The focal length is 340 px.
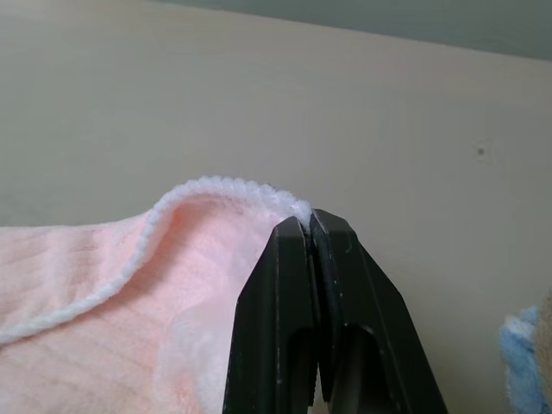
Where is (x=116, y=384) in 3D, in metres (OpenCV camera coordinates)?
(-0.056, 0.063, 0.119)

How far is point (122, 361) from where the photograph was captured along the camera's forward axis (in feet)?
0.404

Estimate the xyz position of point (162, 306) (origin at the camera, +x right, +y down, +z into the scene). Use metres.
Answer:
(-0.043, 0.039, 0.131)

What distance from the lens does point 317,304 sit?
0.069 metres

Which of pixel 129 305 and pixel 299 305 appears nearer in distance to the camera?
pixel 299 305

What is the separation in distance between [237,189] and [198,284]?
44 mm

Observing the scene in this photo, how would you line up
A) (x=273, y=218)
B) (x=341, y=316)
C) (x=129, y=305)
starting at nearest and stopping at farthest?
(x=341, y=316)
(x=273, y=218)
(x=129, y=305)

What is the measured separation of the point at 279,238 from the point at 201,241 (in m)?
0.059

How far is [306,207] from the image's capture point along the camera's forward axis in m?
0.096

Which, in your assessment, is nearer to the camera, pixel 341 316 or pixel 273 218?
pixel 341 316

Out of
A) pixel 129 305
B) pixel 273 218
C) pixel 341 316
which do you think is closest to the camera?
pixel 341 316

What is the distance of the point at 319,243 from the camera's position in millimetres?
79

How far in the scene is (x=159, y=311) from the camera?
0.131 metres

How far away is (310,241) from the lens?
86 millimetres

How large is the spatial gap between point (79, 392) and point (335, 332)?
0.109 metres

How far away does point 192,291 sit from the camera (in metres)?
0.127

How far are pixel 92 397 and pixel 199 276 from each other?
5.5 centimetres

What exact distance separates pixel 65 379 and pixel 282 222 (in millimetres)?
106

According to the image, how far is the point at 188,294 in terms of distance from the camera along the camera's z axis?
12.8cm

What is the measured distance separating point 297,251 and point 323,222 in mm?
15

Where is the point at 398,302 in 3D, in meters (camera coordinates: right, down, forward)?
(0.024, 0.018, 0.064)

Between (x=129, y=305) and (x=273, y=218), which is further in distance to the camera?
(x=129, y=305)

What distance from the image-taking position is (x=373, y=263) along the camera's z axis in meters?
0.070
